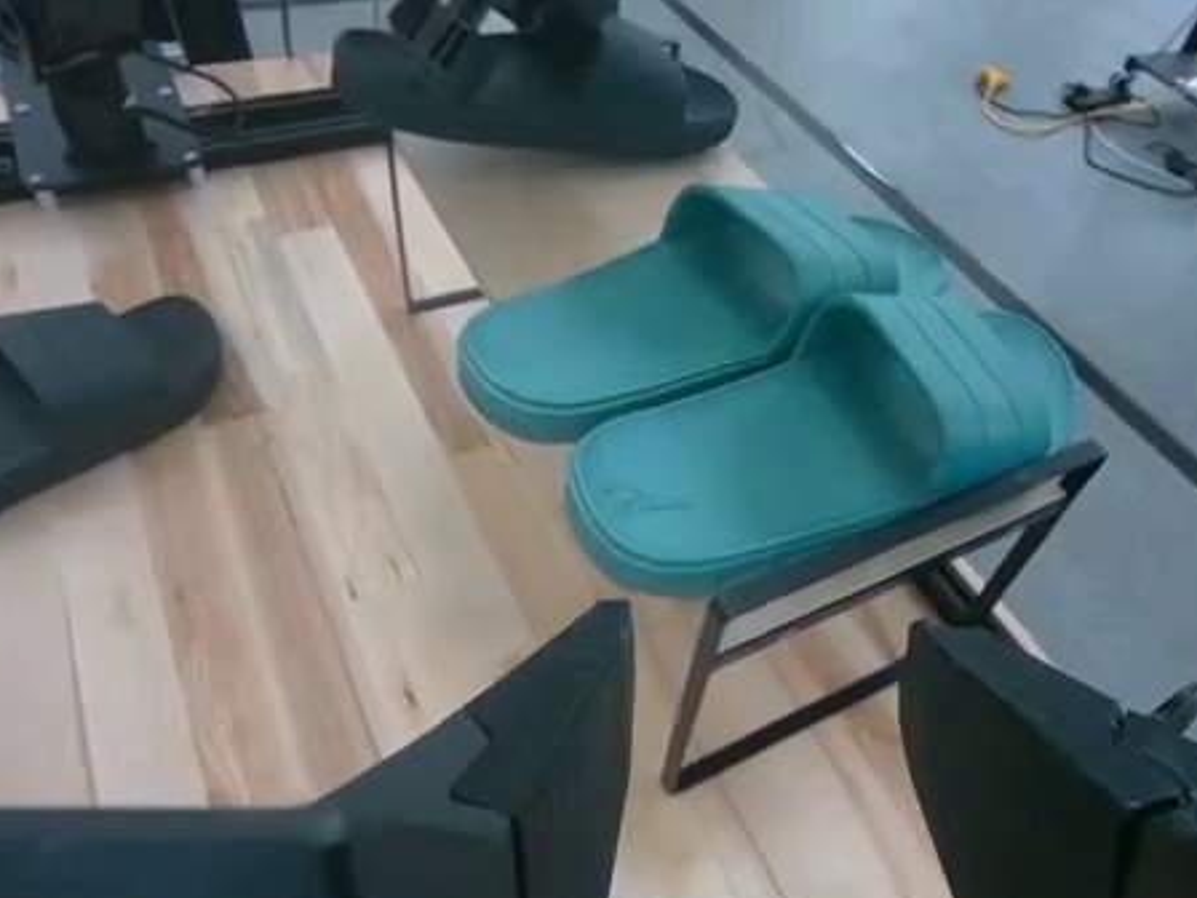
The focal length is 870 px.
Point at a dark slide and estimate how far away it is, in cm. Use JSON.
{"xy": [607, 100], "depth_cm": 49.2}
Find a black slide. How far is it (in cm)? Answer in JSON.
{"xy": [89, 380], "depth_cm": 49.9}
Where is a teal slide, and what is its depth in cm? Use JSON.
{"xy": [677, 319], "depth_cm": 41.3}
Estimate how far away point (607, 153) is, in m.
0.521
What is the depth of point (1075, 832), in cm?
6.6
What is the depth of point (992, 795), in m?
0.079
